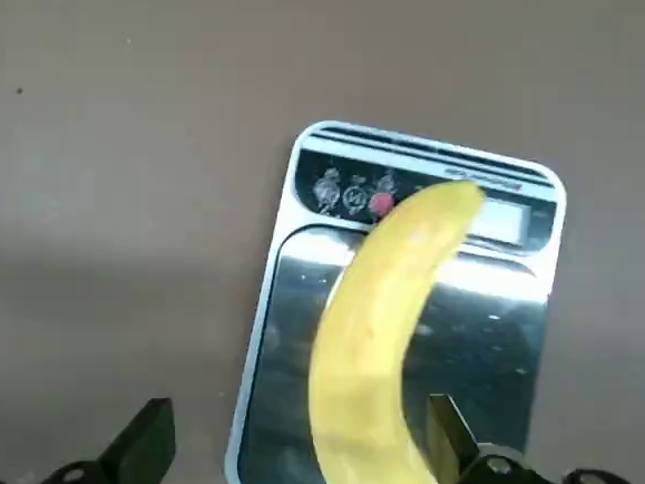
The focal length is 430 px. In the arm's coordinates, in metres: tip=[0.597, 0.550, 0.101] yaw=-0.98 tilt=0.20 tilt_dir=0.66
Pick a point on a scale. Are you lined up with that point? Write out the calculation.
Scale: at (303, 315)
Spot straight below the gripper: (310, 377)
Offset right in the image ≈ -0.005 m
Offset up in the image ≈ 0.026 m
Image right, in the arm's axes = (cos(yaw), sin(yaw)) = (cos(-0.98), sin(-0.98)) = (0.557, -0.830)
Image up, in the arm's axes = (-sin(yaw), cos(yaw)) = (0.830, 0.557)
Move = offset right * image right + offset up * image up = -0.005 * (0.557, -0.830) + 0.026 * (0.830, 0.557) = (0.019, 0.019) m
Goal = tip + move = (0.597, 0.550) + (0.019, 0.019) = (0.616, 0.569) m
Distance to move = sqrt(0.019^2 + 0.019^2) = 0.027 m
Lined up (within 0.02 m)? 0.027 >= 0.02, so no
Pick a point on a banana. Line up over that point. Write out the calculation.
Banana: at (375, 335)
Spot straight below the gripper: (310, 377)
Offset right in the image ≈ 0.029 m
Offset up in the image ≈ 0.019 m
Image right, in the arm's axes = (cos(yaw), sin(yaw)) = (cos(-0.98), sin(-0.98)) = (0.557, -0.830)
Image up, in the arm's axes = (-sin(yaw), cos(yaw)) = (0.830, 0.557)
Move = offset right * image right + offset up * image up = 0.029 * (0.557, -0.830) + 0.019 * (0.830, 0.557) = (0.032, -0.013) m
Goal = tip + move = (0.597, 0.550) + (0.032, -0.013) = (0.629, 0.537) m
Distance to move = sqrt(0.032^2 + (-0.013)^2) = 0.035 m
Lined up already (within 0.02 m)? 0.035 >= 0.02, so no
